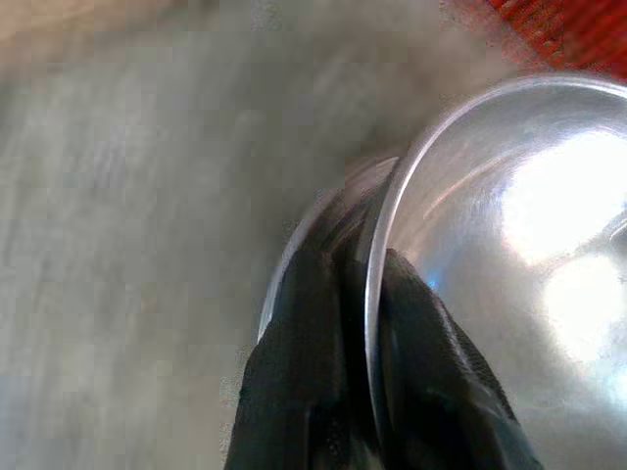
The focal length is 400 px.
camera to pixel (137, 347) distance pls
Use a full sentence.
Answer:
Pixel (137, 347) appears at a camera distance of 117mm.
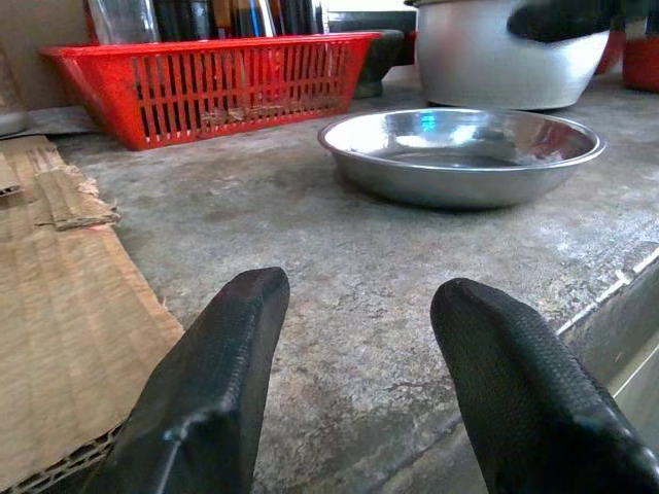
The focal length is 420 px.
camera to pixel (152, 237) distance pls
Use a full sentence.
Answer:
Pixel (152, 237) appears at a camera distance of 213mm.
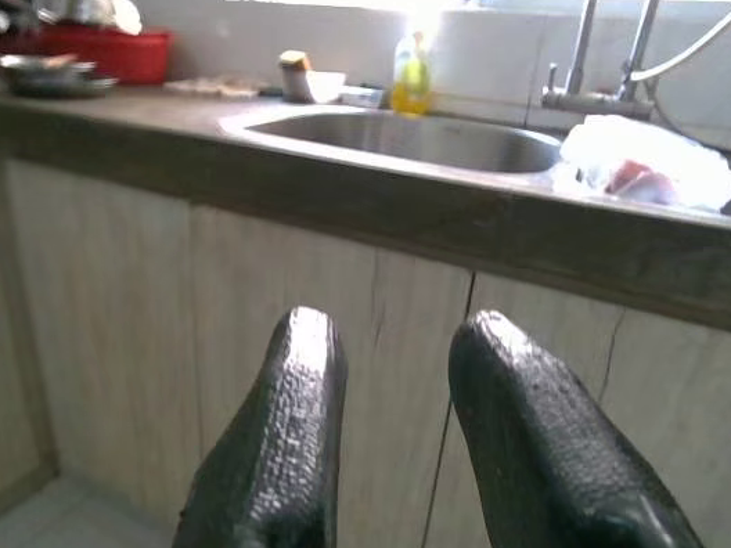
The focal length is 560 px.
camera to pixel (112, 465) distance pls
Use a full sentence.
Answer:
Pixel (112, 465) appears at a camera distance of 1082mm.
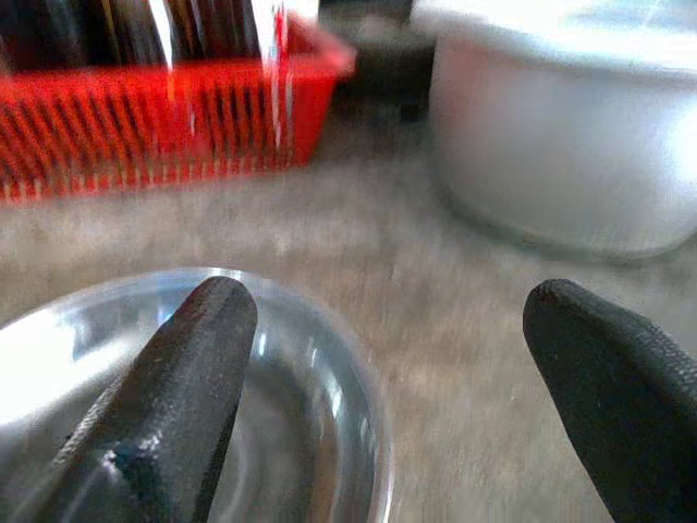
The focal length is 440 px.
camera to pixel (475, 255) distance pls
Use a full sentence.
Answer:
Pixel (475, 255) appears at a camera distance of 271mm.
